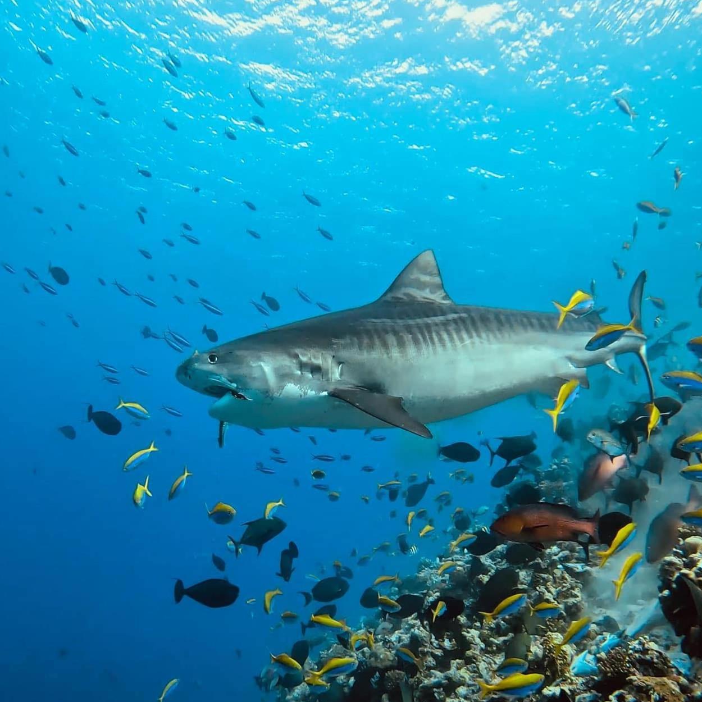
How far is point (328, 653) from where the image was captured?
29.5 ft

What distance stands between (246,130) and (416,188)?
11.6m

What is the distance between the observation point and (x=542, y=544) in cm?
382

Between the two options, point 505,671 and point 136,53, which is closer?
point 505,671

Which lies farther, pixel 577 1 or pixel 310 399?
pixel 577 1

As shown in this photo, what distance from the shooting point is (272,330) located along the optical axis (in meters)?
4.43

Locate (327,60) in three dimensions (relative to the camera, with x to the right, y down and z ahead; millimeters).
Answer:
(-1196, -14863, 25368)

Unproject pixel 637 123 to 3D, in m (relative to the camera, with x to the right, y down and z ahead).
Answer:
(15.75, -12.53, 27.24)

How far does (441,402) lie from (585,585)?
2635 mm

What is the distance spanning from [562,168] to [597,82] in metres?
6.26

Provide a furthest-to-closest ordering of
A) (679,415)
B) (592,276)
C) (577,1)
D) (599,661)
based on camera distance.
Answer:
(592,276) → (577,1) → (679,415) → (599,661)

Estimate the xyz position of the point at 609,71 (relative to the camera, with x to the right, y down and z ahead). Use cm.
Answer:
(1288, -1392, 2466)

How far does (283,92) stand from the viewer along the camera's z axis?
27.6m

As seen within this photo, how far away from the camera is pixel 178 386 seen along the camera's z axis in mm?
79704

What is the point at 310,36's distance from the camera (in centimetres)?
2426

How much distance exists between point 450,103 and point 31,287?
169 ft

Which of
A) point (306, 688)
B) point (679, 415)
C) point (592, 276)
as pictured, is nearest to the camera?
point (679, 415)

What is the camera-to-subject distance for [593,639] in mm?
4281

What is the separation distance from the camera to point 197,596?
5.52 meters

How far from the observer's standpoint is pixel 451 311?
16.8ft

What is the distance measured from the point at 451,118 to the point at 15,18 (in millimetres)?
22980

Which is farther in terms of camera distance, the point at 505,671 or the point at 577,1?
the point at 577,1

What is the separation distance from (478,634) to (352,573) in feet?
20.1
